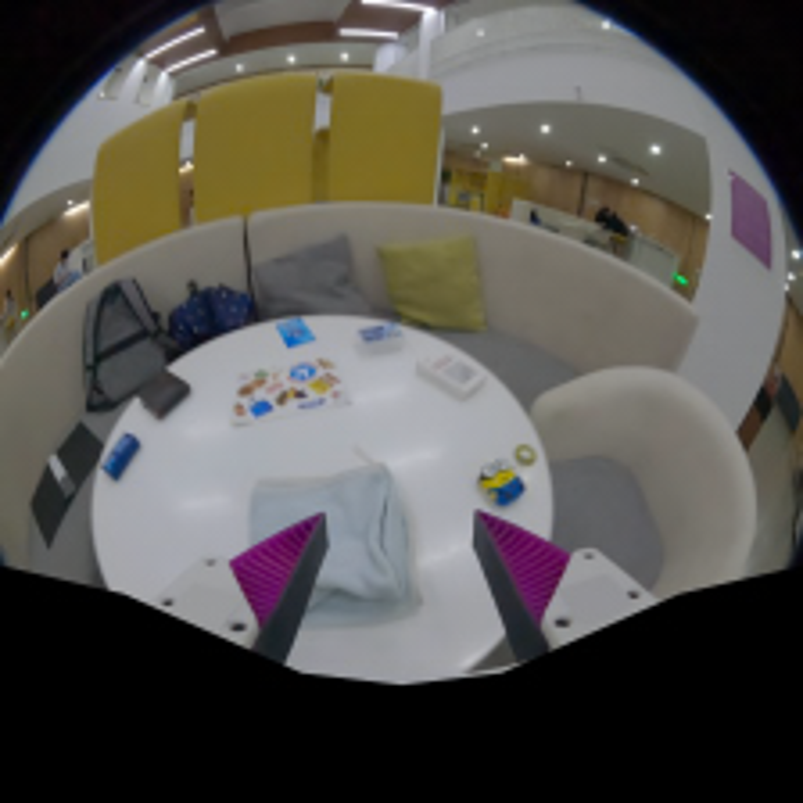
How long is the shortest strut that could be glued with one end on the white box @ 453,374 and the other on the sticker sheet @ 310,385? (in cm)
14
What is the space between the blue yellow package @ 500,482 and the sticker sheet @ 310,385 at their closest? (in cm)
26
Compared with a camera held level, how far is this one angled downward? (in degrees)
42
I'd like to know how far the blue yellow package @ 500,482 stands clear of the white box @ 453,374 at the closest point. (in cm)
16
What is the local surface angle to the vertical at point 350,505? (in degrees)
83
